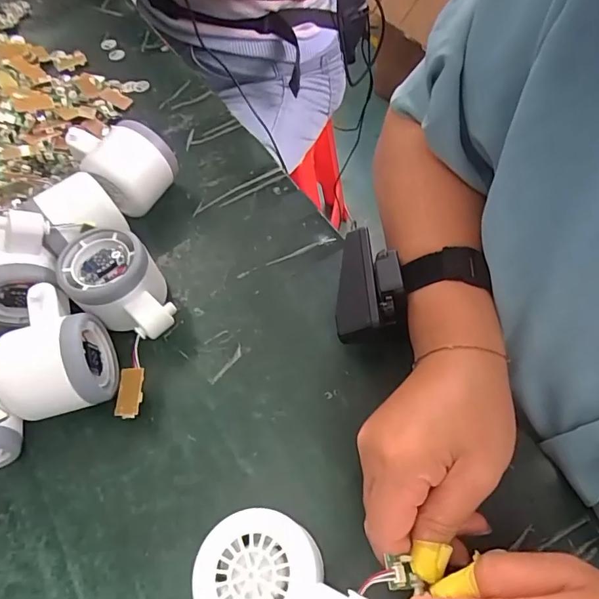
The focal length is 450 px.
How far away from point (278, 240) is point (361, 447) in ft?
0.635

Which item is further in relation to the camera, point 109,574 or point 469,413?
point 109,574

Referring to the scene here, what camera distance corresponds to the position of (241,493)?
27.2 centimetres

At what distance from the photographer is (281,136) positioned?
714mm

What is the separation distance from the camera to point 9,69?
48.6 cm

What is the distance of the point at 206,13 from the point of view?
0.650 metres

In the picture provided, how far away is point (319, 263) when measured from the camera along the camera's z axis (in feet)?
1.179

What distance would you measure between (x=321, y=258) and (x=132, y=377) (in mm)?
164

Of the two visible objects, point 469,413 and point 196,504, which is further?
point 196,504

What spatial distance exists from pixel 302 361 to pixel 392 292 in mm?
87

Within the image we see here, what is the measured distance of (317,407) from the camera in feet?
0.981

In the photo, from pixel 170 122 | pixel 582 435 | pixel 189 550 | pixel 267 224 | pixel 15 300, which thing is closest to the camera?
pixel 582 435

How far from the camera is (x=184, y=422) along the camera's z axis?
300 mm

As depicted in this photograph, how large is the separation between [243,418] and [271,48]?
59.1 centimetres

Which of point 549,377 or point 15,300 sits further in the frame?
point 15,300

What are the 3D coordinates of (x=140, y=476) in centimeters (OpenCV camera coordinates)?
(-10.1, 11.2, 28.5)

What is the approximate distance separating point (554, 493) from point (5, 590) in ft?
1.058

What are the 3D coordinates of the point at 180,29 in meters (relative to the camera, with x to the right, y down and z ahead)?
(-0.169, -0.384, 0.683)

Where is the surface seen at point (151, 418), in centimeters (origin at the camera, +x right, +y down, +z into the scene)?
(-9.9, 8.0, 30.4)

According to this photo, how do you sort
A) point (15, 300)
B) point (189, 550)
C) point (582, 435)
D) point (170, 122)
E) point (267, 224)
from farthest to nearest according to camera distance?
point (170, 122), point (267, 224), point (15, 300), point (189, 550), point (582, 435)

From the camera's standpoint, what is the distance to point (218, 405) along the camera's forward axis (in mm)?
305

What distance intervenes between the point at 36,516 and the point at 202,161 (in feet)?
1.012

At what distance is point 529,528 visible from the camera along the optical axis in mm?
248
